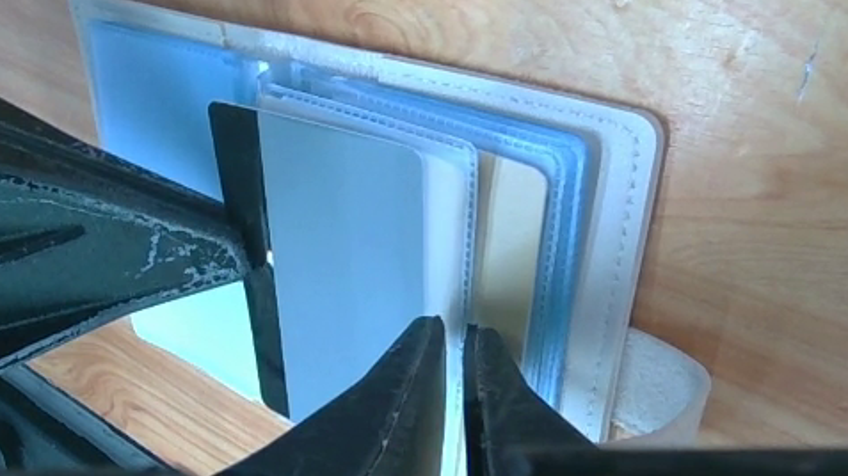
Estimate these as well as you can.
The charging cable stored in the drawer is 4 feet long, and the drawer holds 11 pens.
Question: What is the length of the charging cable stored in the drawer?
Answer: The charging cable is 4 feet long.

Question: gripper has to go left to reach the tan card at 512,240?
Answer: no

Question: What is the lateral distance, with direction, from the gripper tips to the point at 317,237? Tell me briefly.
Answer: From here, 3.1 cm to the left.

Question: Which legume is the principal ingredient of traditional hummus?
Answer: Chickpeas

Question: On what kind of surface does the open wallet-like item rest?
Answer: It rests on a surface with a wood-grain appearance.

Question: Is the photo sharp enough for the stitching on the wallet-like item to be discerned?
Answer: Yes, the stitching can be discerned, although the image is somewhat soft.

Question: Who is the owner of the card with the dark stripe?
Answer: The owner of the card cannot be determined from the photo.

